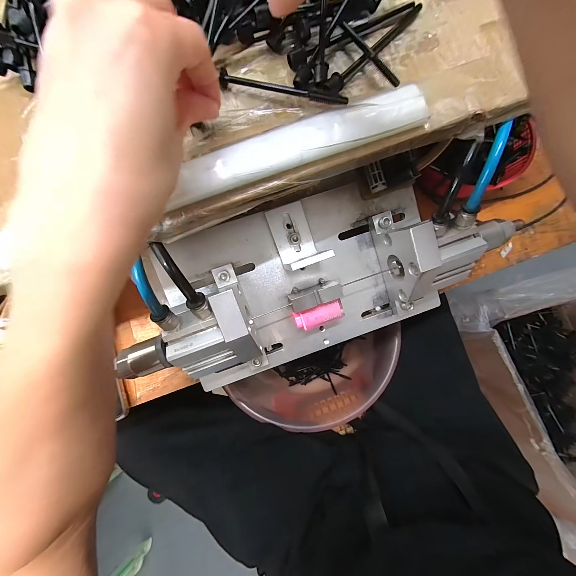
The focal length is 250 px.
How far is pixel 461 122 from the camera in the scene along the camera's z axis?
172 millimetres

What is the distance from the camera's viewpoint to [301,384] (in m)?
0.546

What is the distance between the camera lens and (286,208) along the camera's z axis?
0.244m

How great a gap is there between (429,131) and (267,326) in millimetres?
212

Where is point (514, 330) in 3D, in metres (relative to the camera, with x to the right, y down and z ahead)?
(0.635, 0.120, 0.695)

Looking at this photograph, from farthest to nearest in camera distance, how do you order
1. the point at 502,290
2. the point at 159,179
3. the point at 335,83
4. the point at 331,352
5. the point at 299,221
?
the point at 502,290, the point at 331,352, the point at 299,221, the point at 335,83, the point at 159,179

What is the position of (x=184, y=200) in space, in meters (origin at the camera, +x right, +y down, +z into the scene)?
(-0.065, -0.055, 0.155)

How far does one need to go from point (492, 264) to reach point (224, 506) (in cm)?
47.2

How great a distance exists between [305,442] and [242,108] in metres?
0.435

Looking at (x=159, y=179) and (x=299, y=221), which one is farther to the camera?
(x=299, y=221)

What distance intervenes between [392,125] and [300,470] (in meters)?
0.435

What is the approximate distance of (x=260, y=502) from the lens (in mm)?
347

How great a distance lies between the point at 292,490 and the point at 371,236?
366mm

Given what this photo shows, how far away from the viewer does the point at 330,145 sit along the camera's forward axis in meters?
0.161

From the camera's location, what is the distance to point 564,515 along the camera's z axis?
1.667ft

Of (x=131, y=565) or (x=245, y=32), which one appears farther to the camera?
(x=131, y=565)

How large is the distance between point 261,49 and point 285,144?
91 millimetres

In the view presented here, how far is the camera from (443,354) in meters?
0.414

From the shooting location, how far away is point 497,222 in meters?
0.237

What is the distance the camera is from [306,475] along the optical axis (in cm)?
36.7

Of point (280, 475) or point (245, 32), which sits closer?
point (245, 32)

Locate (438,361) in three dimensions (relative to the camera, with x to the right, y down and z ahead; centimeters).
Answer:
(25.0, 12.3, 41.2)

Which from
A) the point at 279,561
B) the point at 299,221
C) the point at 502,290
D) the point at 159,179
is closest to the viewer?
the point at 159,179
